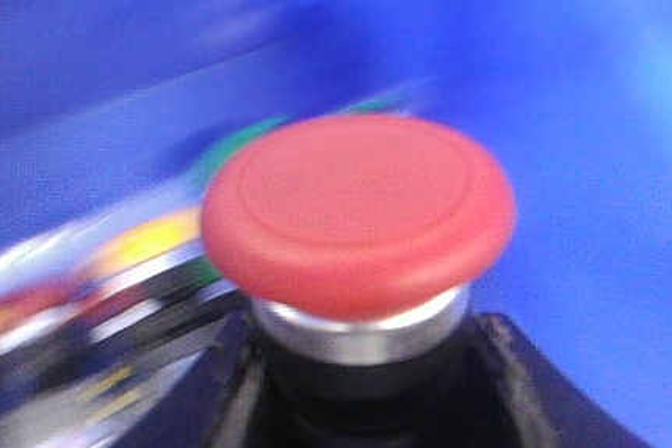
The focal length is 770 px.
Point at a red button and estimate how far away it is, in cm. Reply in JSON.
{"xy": [350, 218], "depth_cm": 9.1}
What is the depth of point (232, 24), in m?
0.325
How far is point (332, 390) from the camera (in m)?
0.099
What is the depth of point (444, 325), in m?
0.099
